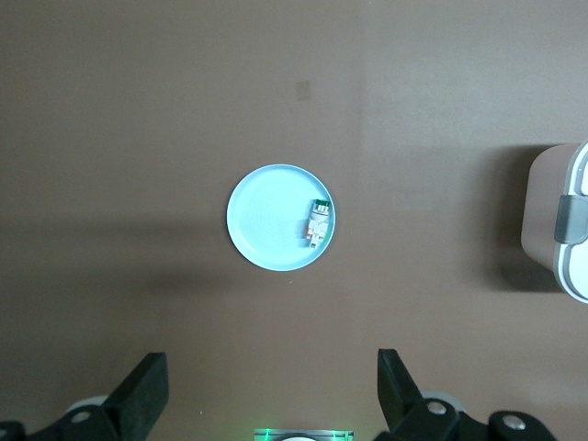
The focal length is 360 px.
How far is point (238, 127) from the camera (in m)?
0.598
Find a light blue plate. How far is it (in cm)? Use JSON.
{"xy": [265, 221], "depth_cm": 62.4}
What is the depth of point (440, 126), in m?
0.587
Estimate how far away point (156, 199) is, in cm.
62.6
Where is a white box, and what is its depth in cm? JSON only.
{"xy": [573, 231], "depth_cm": 45.9}
